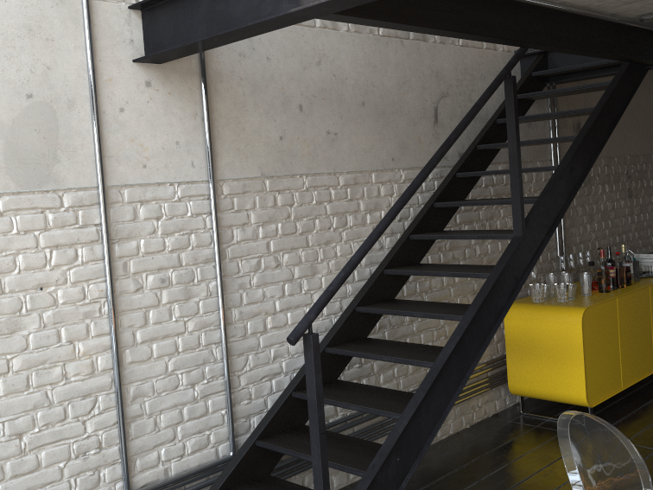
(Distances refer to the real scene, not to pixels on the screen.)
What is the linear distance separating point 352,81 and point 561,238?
2.57 meters

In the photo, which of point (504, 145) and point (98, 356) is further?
point (504, 145)

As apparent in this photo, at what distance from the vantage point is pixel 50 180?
3004 mm

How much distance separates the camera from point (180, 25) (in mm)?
3110

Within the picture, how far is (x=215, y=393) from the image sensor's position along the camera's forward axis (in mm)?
3617

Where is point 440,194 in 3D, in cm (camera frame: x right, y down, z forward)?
(67, -30, 451)

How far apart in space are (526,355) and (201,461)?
2.48 meters

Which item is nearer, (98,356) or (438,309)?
(98,356)

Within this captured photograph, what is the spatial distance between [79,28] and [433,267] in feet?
6.97

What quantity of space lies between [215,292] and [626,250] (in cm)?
343

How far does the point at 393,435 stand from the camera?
3.12m

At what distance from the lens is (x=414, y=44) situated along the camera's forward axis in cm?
469

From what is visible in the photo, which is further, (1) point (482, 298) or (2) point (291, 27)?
(2) point (291, 27)

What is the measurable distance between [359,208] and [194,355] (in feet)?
4.43

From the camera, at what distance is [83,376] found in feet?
10.3

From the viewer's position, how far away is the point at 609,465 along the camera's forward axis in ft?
7.39

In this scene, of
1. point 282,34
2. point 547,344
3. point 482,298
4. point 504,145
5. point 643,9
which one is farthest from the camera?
point 547,344

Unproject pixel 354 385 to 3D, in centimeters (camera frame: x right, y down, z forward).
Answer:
(13, 67, 370)

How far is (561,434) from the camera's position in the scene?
7.27ft

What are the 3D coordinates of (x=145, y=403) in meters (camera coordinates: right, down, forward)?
(-0.79, 0.69, 3.35)

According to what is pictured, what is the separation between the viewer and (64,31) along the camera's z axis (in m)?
3.04

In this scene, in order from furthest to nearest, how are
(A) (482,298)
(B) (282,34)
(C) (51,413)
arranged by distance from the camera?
1. (B) (282,34)
2. (A) (482,298)
3. (C) (51,413)

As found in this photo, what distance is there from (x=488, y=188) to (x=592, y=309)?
104cm
